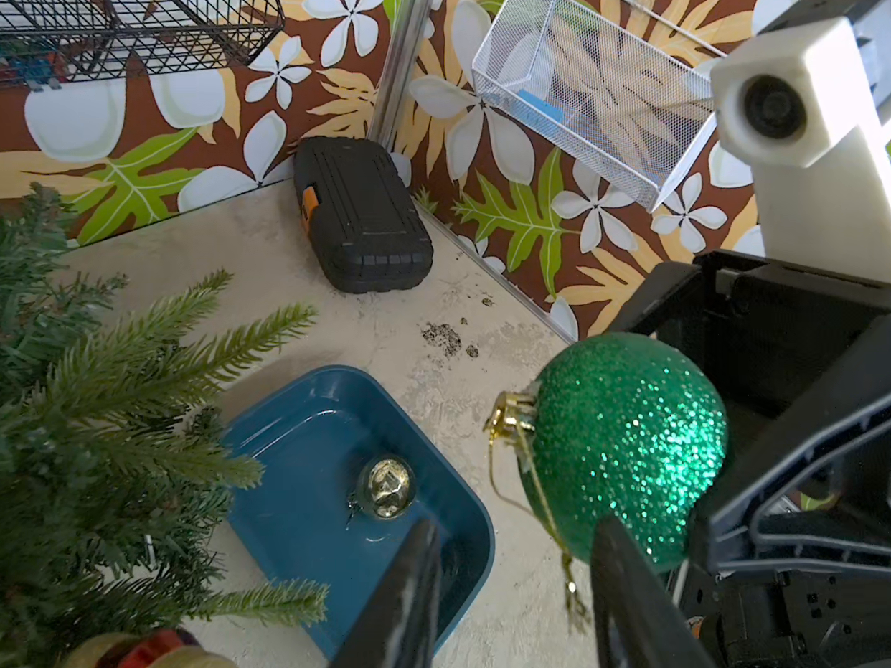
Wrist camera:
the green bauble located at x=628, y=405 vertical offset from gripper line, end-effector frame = up by 0.4 inches
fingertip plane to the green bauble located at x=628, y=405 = 1.0 inches
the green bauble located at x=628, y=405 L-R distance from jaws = right by 1.0 inches
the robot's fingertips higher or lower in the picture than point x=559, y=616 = higher
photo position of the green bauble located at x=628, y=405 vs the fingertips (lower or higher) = higher
